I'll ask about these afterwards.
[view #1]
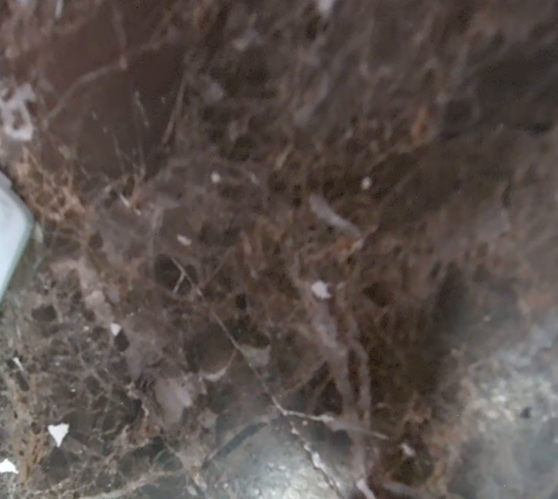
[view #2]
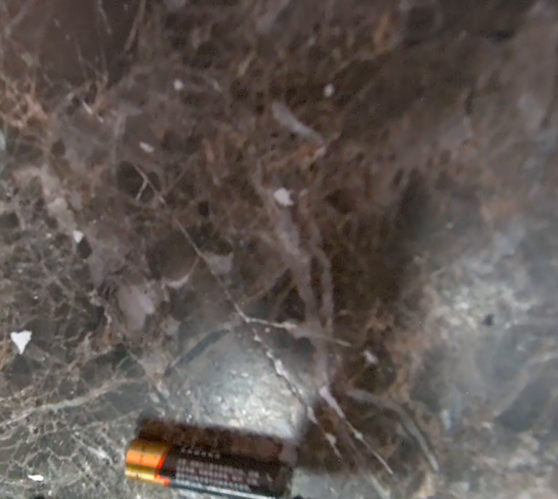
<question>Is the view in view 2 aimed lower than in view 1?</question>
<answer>yes</answer>
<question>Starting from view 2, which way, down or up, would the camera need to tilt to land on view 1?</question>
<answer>up</answer>
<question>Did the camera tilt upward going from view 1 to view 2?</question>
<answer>no</answer>
